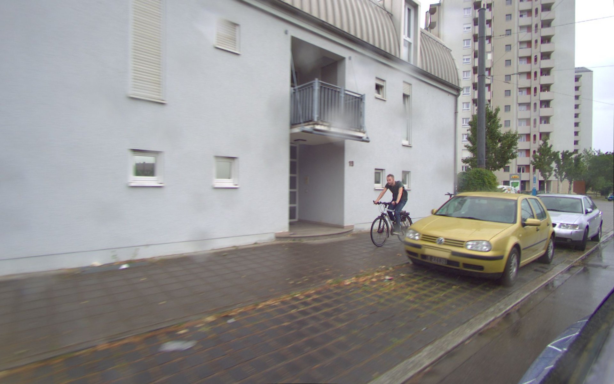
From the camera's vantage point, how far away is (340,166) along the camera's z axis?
31.8 feet

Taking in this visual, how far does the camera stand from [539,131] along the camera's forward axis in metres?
54.0

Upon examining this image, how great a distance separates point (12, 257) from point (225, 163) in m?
3.87

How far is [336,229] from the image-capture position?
8918mm

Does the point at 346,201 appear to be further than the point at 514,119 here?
No

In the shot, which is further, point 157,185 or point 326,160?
point 326,160

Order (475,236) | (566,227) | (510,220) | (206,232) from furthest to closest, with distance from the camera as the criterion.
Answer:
(566,227) > (206,232) > (510,220) > (475,236)

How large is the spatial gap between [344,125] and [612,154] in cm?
8222

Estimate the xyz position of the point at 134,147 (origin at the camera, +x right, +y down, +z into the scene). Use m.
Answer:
(-3.12, -0.73, 5.89)

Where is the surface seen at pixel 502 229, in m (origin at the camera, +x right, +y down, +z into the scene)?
(3.13, 0.62, 4.99)

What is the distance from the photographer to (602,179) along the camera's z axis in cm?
7188

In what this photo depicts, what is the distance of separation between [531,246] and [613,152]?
8507cm

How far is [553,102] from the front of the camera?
5407 centimetres

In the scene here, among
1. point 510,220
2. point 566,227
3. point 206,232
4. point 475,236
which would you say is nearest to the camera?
point 475,236

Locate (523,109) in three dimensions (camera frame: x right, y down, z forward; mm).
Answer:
(38539, -13200, 55334)

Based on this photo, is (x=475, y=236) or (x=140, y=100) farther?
(x=140, y=100)

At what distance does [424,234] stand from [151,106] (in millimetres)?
5495

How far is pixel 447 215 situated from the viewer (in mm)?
5978

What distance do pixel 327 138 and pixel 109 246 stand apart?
6066 mm

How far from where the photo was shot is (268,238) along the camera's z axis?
7.79m

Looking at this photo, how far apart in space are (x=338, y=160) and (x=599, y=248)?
7.36 metres

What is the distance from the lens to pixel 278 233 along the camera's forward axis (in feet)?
26.1

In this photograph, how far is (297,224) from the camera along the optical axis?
9978mm
